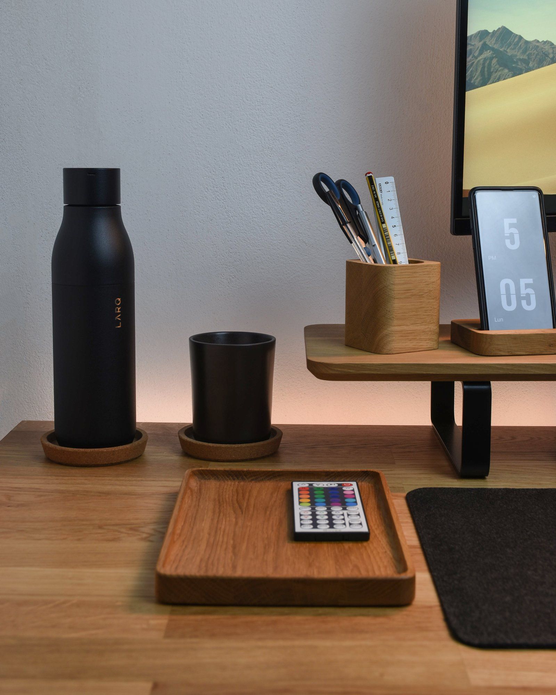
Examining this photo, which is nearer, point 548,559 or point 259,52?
point 548,559

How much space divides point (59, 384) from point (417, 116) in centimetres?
62

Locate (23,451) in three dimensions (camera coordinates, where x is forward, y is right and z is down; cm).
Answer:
(82, -32, 13)

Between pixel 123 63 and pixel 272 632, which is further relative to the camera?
pixel 123 63

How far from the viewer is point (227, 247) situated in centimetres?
98

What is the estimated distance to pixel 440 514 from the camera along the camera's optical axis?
642 millimetres

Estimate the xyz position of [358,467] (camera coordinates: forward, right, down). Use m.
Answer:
(0.77, 0.09, 0.14)

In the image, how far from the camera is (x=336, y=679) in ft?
1.36

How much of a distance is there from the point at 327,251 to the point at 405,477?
0.38 metres

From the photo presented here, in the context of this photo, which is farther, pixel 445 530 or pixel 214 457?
pixel 214 457

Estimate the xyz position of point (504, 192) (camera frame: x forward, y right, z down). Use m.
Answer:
(0.79, 0.27, -0.19)

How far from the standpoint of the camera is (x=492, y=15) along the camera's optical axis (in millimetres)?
814

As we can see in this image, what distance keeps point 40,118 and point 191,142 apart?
0.22 m

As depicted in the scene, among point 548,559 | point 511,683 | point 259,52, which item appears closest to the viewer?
point 511,683

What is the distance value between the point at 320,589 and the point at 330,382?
538 millimetres

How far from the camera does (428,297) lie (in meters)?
0.74

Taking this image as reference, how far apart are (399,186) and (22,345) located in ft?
2.04

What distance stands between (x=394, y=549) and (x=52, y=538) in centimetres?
30

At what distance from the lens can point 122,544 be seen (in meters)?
0.58

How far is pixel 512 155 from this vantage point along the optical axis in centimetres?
84

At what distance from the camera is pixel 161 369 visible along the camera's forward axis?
1020 millimetres

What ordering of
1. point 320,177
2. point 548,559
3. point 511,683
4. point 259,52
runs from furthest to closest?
point 259,52
point 320,177
point 548,559
point 511,683

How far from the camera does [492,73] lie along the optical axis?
838mm
